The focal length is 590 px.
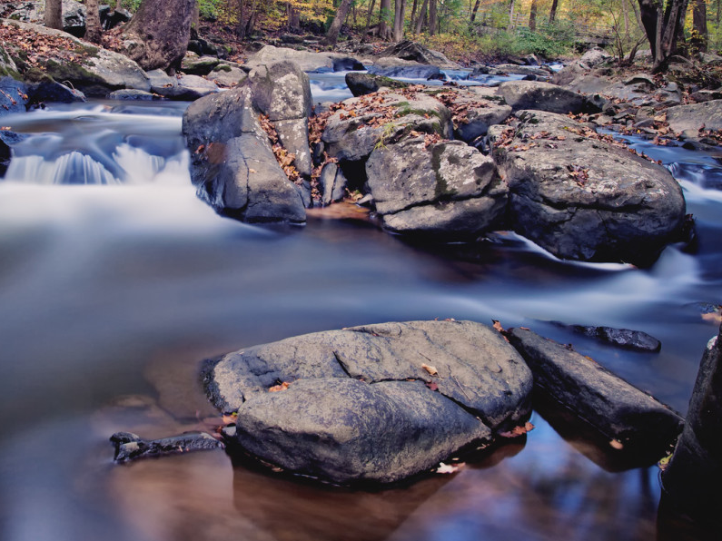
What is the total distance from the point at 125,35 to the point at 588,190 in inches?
398

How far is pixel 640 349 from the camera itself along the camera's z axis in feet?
16.6

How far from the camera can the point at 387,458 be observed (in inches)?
118

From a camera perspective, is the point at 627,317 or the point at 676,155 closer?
the point at 627,317

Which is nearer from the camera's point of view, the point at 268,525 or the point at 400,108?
the point at 268,525

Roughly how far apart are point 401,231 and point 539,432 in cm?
323

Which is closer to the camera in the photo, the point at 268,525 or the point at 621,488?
the point at 268,525

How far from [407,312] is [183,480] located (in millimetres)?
2657

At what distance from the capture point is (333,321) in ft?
16.1

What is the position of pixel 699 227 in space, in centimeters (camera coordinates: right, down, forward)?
(350, -54, 720)

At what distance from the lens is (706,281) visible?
21.2ft

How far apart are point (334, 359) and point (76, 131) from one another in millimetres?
5997

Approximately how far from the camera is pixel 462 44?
33.2m

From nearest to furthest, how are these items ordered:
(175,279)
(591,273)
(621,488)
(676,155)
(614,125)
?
(621,488), (175,279), (591,273), (676,155), (614,125)

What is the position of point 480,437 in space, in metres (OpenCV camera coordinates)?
(0.58, 0.85, 3.46)

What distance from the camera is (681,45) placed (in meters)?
16.1

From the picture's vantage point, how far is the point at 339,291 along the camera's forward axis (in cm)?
542

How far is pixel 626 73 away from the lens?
1642 cm

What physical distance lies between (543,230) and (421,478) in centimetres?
396

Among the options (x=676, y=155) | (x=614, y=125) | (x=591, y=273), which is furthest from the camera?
(x=614, y=125)

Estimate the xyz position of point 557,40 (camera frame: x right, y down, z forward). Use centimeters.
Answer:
(1075, -1326, 3504)

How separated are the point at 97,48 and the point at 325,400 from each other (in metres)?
10.1

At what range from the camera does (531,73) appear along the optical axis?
78.8ft
